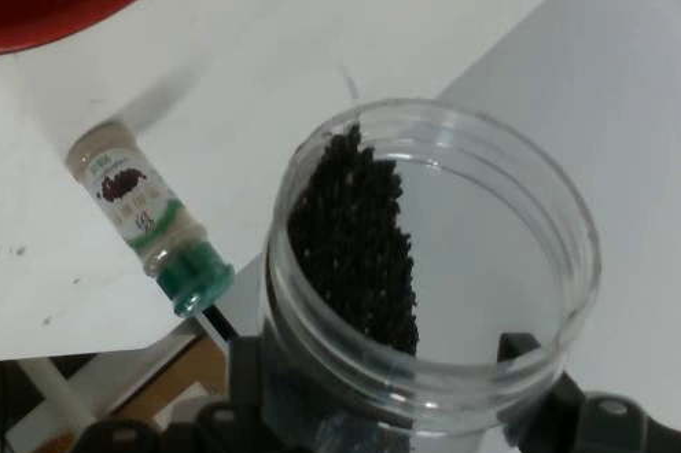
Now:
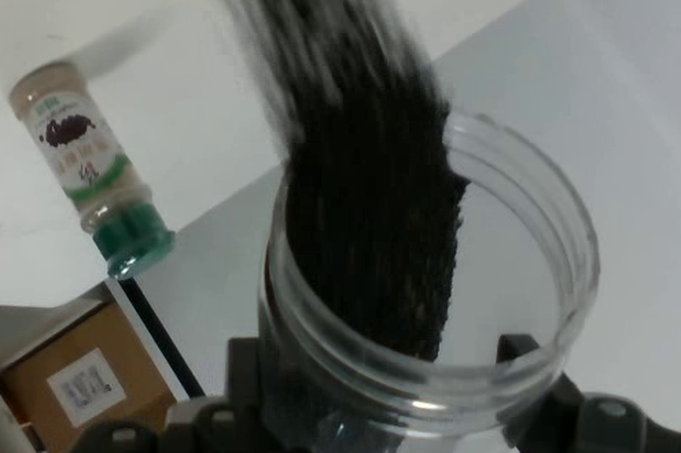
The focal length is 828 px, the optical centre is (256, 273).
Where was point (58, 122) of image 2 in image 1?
[111, 178]
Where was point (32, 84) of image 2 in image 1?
[84, 147]
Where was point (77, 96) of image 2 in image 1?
[127, 151]
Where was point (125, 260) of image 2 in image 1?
[188, 298]
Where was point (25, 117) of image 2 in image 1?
[82, 178]
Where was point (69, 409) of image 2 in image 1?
hidden
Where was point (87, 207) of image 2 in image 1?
[147, 254]
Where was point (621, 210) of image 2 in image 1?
out of view
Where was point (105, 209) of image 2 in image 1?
[163, 253]
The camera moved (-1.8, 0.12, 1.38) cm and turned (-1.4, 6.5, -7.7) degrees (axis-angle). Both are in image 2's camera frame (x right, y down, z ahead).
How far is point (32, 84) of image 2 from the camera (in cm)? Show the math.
Match in image 1: (84, 147)
Lens distortion: small
Corrected for the turn = (84, 147) rotated by (1.4, -6.5, 7.7) degrees = (3, 93)
Parallax in x = 3 - 32 = -29 px
Pixels from centre = 3 - 256 = -253 px
Depth = (focal length * move right - pixels from centre * move ahead) / parallax = (828 * (-1.8) - (-253) * 1.38) / (-29) = (-1490.4 - (-349.14)) / (-29) = -1141.26 / (-29) = 39.4 cm
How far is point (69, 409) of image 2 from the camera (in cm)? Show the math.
Match in image 1: hidden, so can't triangulate
Estimated depth ~ 130.7 cm
